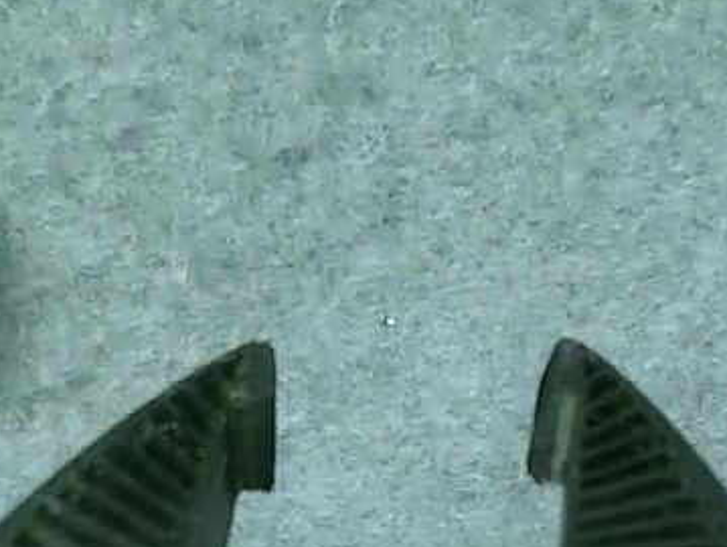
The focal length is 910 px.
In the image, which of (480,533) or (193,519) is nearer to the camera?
(193,519)

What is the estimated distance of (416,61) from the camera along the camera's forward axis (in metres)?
0.213

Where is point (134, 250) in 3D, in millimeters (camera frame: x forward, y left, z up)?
(229, 58, 6)

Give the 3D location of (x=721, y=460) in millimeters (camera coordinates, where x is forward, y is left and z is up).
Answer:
(259, -98, -51)

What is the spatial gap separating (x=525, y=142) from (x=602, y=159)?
0.064 feet

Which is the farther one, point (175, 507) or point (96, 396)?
point (96, 396)

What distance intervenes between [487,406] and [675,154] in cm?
8.1

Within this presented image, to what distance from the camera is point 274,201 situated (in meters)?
0.226

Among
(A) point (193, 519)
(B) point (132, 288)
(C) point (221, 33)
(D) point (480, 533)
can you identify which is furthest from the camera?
(D) point (480, 533)

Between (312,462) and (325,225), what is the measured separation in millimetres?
69

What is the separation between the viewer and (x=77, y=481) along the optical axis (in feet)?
0.320

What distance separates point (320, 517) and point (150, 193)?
4.08 inches

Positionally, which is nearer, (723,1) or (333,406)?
(723,1)

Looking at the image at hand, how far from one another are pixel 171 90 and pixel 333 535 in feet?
0.435

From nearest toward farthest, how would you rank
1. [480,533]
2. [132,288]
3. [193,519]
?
[193,519] < [132,288] < [480,533]

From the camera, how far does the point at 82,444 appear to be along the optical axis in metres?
0.251

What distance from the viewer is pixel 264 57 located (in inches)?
8.33

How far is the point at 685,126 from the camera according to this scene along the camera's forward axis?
0.726 feet

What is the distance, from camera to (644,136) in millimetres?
222

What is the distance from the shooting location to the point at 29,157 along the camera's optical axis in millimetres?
219

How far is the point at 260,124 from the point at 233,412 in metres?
0.118

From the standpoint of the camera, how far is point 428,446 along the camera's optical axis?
25.3 cm

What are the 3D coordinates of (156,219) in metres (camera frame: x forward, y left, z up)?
(0.226, 0.052, 0.013)
